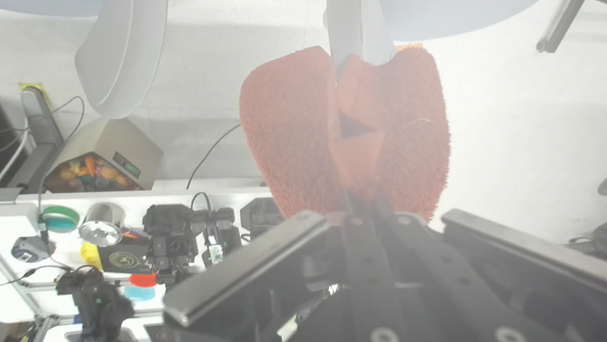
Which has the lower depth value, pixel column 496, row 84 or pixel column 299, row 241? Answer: pixel column 299, row 241
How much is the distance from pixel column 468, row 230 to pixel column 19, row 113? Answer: 1.73 meters
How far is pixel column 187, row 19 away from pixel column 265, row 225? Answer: 0.80 meters
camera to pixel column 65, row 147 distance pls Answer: 1.37 meters
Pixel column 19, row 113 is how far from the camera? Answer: 1.37 meters
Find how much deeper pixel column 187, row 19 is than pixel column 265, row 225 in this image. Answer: 0.34 meters
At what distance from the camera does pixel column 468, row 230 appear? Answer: 0.12 meters
